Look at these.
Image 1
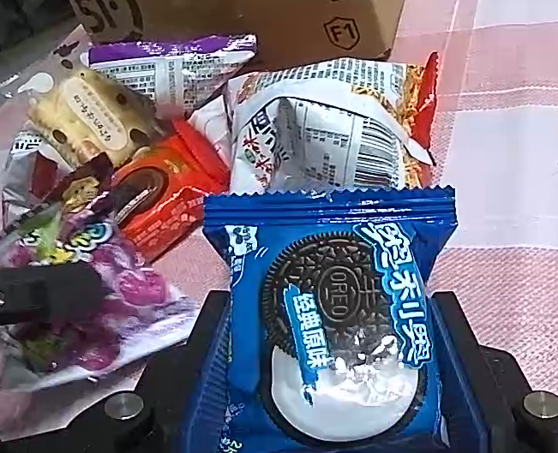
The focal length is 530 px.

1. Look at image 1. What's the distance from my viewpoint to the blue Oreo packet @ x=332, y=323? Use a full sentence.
From the lens, the blue Oreo packet @ x=332, y=323 is about 0.108 meters away.
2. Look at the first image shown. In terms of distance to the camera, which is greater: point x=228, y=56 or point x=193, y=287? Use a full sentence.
Depth comparison of point x=228, y=56 and point x=193, y=287: the farther is point x=228, y=56.
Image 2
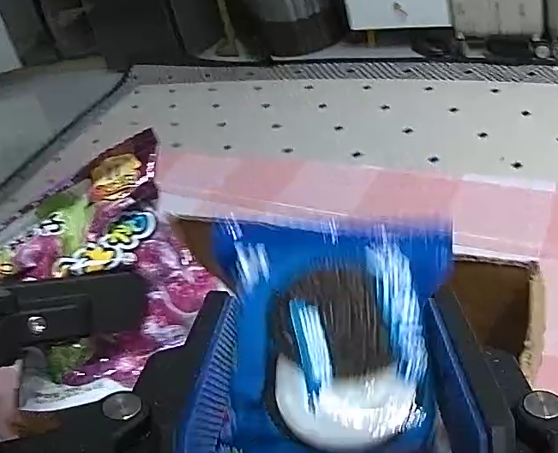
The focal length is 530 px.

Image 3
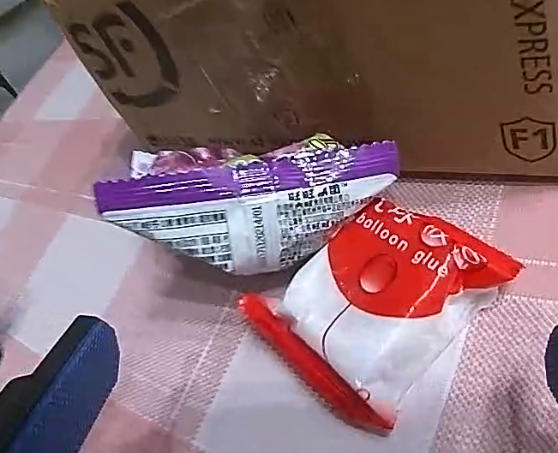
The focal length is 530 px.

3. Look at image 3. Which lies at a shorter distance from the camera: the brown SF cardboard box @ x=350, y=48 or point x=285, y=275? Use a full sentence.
The brown SF cardboard box @ x=350, y=48 and point x=285, y=275 differ in depth, and the closer of them is the brown SF cardboard box @ x=350, y=48.
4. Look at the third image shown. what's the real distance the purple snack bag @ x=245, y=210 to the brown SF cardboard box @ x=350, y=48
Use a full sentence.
The purple snack bag @ x=245, y=210 and the brown SF cardboard box @ x=350, y=48 sit about 0.063 meters from each other.
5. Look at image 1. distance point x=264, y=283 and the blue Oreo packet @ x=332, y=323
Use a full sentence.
A string stretched from point x=264, y=283 to the blue Oreo packet @ x=332, y=323 would measure 0.018 meters.
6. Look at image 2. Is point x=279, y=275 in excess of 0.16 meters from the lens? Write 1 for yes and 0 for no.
0
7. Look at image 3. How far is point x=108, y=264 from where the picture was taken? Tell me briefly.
The distance from the camera to point x=108, y=264 is 0.274 meters.
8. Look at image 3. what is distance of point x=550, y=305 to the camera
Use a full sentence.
Relative to the camera, point x=550, y=305 sits at a depth of 0.159 meters.
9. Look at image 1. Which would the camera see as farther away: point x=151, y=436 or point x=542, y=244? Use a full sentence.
Depth comparison of point x=151, y=436 and point x=542, y=244: the farther is point x=542, y=244.
